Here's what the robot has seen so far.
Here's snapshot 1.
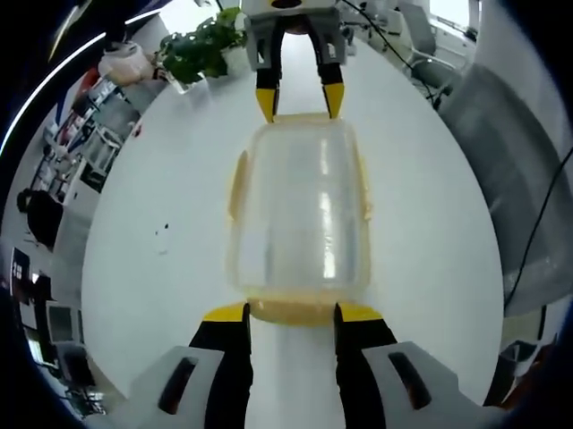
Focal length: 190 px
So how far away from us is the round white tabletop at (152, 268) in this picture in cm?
About 28.1 centimetres
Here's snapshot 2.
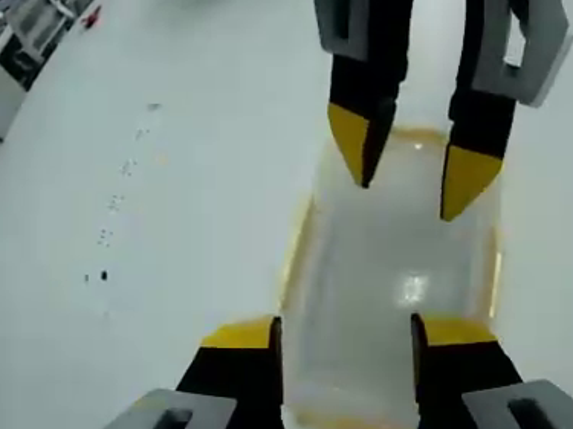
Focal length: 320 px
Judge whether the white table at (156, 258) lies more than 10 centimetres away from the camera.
Yes
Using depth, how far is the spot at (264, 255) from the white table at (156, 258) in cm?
About 11.2 centimetres
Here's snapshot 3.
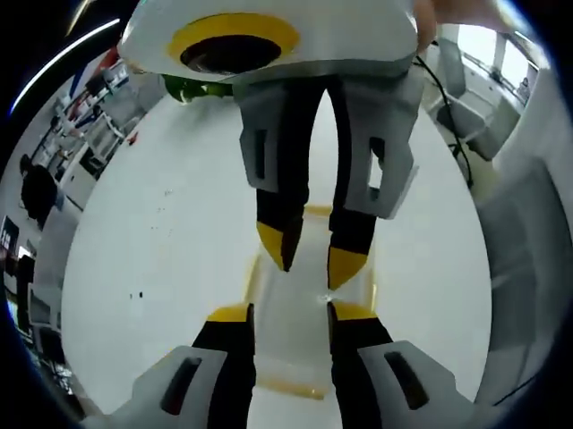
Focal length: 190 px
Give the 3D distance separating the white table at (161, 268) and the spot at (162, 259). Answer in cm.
About 1.6 centimetres
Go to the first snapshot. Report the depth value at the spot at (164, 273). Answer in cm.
About 27.1 centimetres
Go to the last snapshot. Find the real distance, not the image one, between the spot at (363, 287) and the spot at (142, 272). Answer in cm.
About 35.6 centimetres
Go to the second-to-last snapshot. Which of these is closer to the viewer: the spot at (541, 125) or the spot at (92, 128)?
The spot at (541, 125)
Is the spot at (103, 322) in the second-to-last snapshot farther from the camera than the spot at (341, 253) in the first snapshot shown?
Yes
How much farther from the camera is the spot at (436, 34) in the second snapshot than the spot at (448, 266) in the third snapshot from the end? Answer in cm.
9.4 centimetres
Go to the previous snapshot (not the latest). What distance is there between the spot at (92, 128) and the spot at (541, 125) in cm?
About 54.9 centimetres
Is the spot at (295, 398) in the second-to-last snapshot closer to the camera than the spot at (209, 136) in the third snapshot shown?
Yes
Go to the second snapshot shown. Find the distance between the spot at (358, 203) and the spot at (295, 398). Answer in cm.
About 16.0 centimetres
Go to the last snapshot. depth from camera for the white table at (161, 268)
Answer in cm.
About 25.1 centimetres
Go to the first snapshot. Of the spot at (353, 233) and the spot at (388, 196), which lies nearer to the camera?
The spot at (353, 233)
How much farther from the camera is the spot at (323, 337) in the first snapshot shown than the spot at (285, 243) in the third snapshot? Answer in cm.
6.2 centimetres
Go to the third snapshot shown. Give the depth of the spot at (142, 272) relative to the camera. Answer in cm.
About 25.1 centimetres
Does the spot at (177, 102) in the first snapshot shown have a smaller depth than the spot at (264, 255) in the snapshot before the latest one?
No
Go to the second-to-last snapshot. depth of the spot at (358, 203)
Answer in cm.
About 24.8 centimetres
